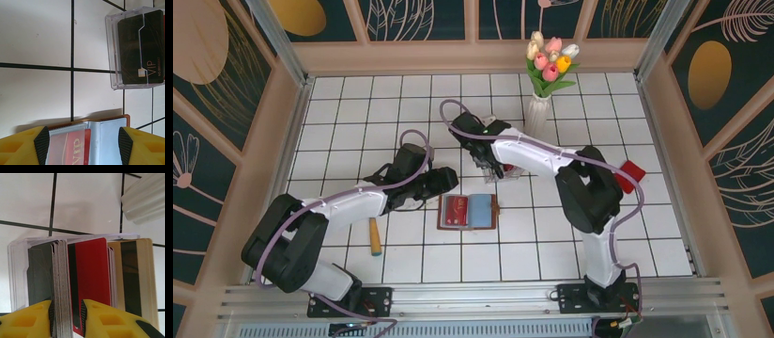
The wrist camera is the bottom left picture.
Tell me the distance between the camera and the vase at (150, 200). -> ~154 mm.
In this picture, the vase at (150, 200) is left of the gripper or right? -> Right.
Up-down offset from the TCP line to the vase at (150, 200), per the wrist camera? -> Up 62 mm.
